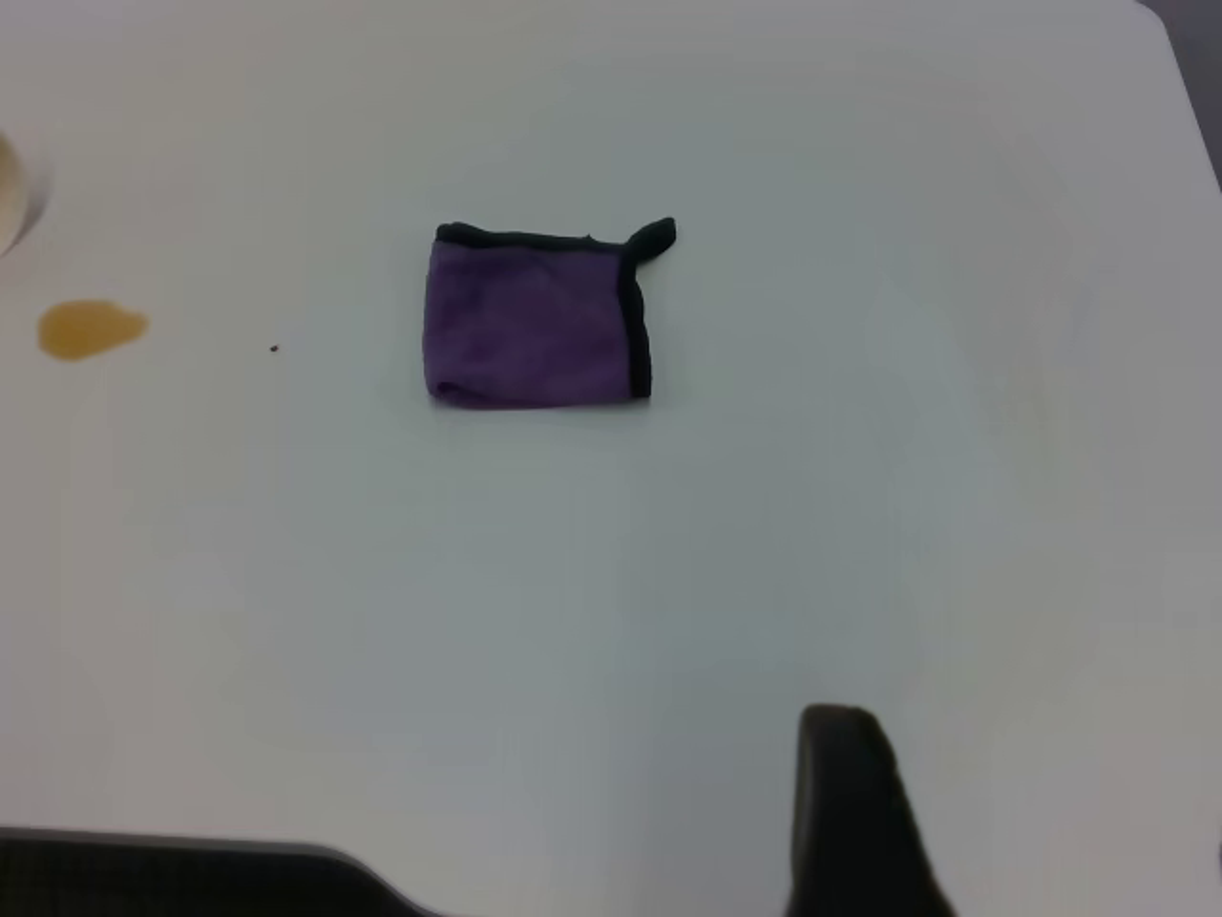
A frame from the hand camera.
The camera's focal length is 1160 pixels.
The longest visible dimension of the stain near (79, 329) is 5.3 centimetres.
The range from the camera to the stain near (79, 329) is 59.3 centimetres.
